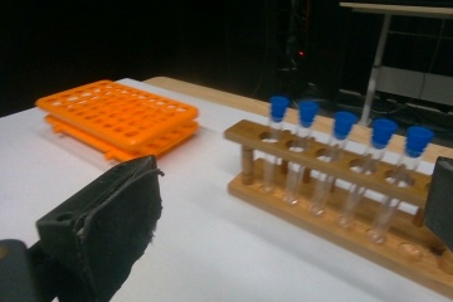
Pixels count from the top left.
Prompt: If the image were mirrored left to right before planning, on which side, right or left, would the test tube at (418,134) appear?
Response: left

Prompt: In a vertically flipped version of this photo, is the test tube on the right or left?
Response: right

Prompt: If the robot turned its wrist camera as little as possible so that the blue cap at (383,126) just slipped out of view, would it turn right or left?
Response: left

